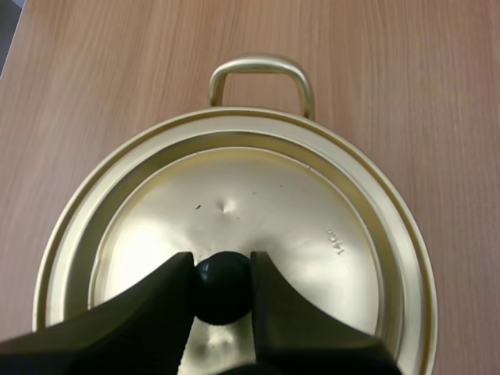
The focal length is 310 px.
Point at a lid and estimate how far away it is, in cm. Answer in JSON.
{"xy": [219, 179], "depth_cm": 14.7}
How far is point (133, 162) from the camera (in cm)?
14.8
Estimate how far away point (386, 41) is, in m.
0.23
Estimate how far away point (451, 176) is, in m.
0.20
